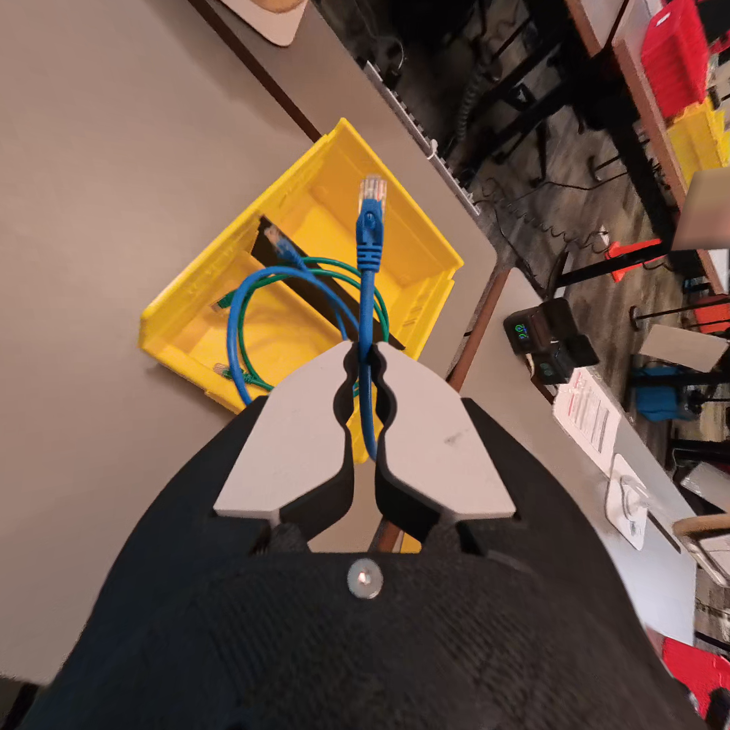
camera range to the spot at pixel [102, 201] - 28.5 cm
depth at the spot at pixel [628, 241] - 303.2 cm
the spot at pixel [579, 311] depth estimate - 233.5 cm
